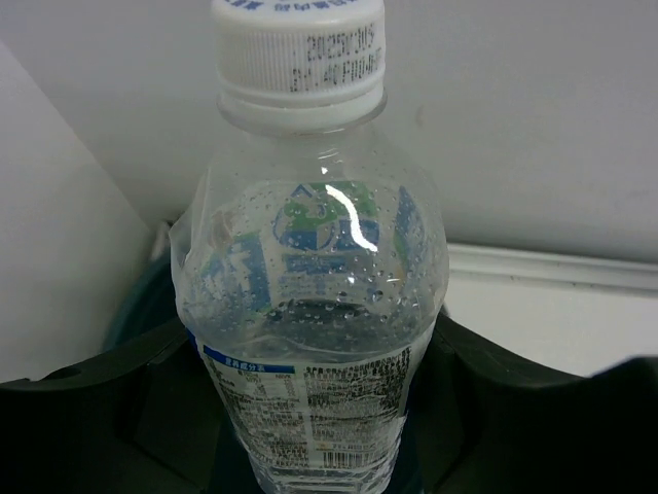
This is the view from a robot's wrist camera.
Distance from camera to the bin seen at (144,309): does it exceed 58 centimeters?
no
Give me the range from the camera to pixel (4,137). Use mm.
That's 348 millimeters.
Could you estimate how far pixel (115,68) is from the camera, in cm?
Looks like 37 centimeters.
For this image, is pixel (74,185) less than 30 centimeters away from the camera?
no
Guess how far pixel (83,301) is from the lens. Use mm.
It's about 488 millimeters away.
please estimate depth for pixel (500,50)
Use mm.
Depth: 324 millimeters.
